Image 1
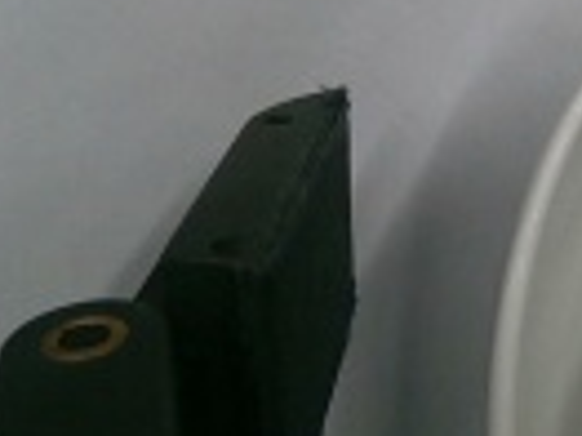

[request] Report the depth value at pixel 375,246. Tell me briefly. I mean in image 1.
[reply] It's roughly 11.4 centimeters from the lens.
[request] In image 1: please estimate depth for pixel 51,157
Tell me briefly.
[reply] Roughly 11.9 centimeters from the viewpoint.
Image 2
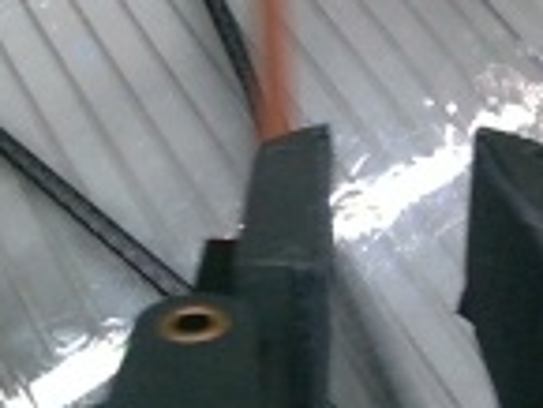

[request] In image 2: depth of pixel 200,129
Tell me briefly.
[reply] The camera is 18.8 centimeters from pixel 200,129.
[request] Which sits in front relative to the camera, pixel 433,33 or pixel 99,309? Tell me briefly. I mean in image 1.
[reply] Pixel 99,309 sits closer.
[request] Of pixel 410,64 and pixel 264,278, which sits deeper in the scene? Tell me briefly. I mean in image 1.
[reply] The farther one is pixel 410,64.
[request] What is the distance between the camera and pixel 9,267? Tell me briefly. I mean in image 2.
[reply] 17.6 centimeters, roughly.
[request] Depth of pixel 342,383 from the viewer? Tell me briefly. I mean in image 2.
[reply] It's about 16.7 centimeters away.
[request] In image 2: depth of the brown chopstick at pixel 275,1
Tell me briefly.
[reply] It's about 20.2 centimeters away.
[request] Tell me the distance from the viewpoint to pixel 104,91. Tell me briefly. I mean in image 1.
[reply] Roughly 12.1 centimeters.
